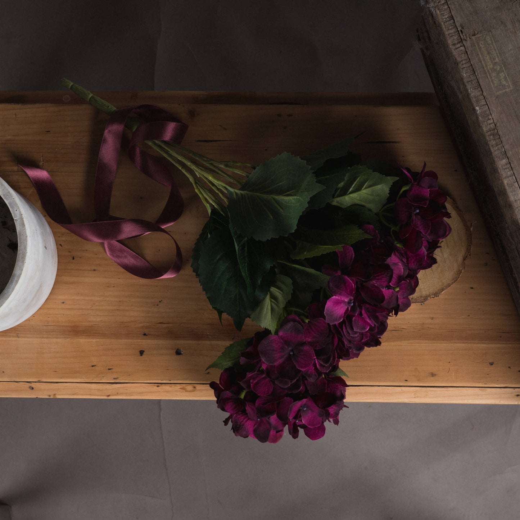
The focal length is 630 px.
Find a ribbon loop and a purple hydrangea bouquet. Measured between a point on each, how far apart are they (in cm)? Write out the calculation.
Ribbon loop: at (104, 189), depth ≈ 79.1 cm
Purple hydrangea bouquet: at (304, 272), depth ≈ 68.7 cm
Gap in the image plane ≈ 26.4 cm
Depth gap = 79.1 - 68.7 = 10.4 cm
Straight-line distance = √(gap in the image plane² + depth gap²) = √(26.4² + 10.4²) = 28.4 cm
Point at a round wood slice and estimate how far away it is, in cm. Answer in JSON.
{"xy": [446, 259], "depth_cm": 81.8}
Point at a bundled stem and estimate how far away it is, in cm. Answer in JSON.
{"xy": [183, 159], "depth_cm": 74.6}
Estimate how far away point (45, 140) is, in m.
0.830
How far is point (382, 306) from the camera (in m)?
0.642
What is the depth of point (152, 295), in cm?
82.1
